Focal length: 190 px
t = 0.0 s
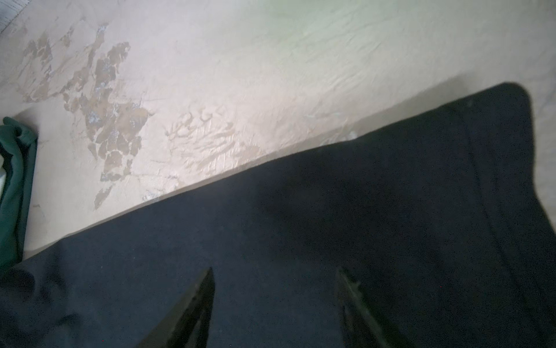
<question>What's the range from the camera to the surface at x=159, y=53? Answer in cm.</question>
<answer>19.5 centimetres</answer>
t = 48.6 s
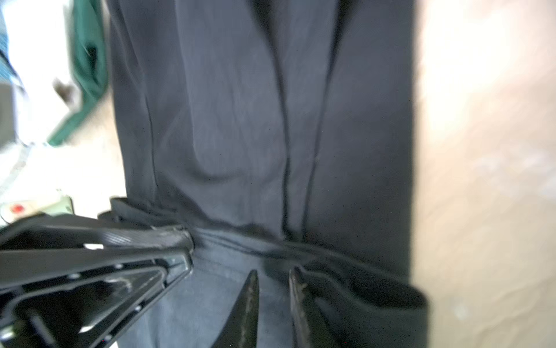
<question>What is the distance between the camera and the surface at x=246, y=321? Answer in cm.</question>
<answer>6.5 centimetres</answer>
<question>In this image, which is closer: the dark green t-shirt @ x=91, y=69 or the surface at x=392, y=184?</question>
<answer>the surface at x=392, y=184</answer>
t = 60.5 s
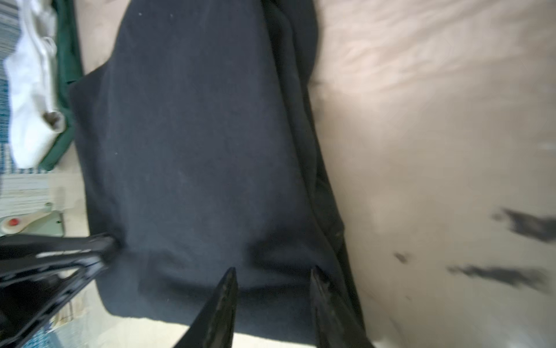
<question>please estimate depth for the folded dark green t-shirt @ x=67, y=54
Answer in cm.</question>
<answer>29.9 centimetres</answer>
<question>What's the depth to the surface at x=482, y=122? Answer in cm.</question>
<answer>6.8 centimetres</answer>
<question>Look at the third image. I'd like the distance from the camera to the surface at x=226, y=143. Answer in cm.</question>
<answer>10.6 centimetres</answer>
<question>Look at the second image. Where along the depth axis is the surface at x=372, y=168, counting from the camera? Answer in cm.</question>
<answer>8.2 centimetres</answer>
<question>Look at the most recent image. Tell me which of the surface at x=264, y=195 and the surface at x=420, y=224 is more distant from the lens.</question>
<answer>the surface at x=264, y=195</answer>
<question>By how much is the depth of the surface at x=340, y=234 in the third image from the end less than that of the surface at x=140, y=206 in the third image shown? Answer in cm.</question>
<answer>3.0 centimetres</answer>
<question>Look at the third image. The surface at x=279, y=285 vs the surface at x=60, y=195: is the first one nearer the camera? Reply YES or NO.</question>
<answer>YES</answer>
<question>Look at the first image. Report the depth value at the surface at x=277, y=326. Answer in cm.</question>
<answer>13.0 centimetres</answer>
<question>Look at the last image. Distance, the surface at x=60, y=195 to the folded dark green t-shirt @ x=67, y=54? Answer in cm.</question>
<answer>27.7 centimetres</answer>
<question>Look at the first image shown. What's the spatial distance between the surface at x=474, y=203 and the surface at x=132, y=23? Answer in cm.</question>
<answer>32.8 centimetres</answer>
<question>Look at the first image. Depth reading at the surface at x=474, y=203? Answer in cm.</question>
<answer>9.5 centimetres</answer>
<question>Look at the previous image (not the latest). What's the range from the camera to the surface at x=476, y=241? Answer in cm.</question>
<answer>6.5 centimetres</answer>
